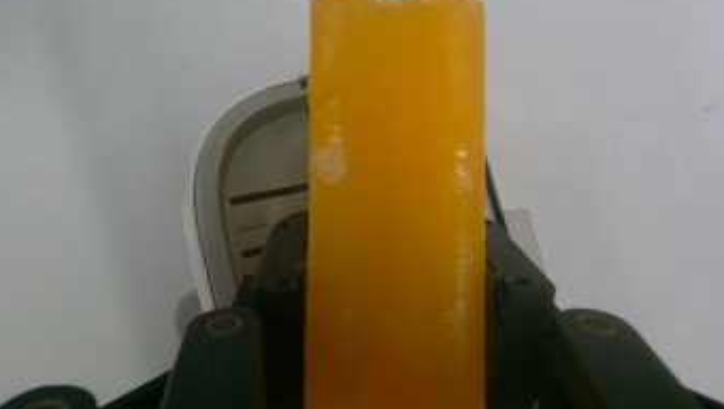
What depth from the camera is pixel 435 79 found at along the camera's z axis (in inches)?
3.06

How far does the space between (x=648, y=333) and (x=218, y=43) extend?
20.3 centimetres

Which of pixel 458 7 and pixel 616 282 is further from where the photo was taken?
pixel 616 282

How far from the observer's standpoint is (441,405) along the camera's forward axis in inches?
2.95

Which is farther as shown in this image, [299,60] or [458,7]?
[299,60]

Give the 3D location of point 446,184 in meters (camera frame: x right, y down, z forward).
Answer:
(0.014, -0.003, 0.077)

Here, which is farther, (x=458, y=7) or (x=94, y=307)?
(x=94, y=307)

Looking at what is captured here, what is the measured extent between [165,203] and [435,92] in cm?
13.3

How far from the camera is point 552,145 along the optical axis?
187mm

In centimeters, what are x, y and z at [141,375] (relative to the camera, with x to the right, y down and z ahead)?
(-8.3, 6.5, 16.7)

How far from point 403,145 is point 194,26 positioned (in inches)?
5.60

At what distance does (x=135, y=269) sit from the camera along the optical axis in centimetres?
17.2

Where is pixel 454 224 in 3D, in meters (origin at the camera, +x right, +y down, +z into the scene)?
(0.015, 0.003, 0.077)

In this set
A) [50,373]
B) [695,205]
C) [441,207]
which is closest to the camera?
[441,207]

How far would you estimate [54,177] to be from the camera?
0.571 ft

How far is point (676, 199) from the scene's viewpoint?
0.615 ft

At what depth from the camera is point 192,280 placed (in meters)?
0.172

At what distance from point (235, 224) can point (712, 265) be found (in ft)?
0.600

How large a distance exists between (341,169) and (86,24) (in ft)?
0.532

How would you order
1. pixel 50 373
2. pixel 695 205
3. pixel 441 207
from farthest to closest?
pixel 695 205
pixel 50 373
pixel 441 207

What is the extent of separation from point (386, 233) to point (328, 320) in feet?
0.057

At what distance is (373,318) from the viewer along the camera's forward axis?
0.248ft

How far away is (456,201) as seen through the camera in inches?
3.03
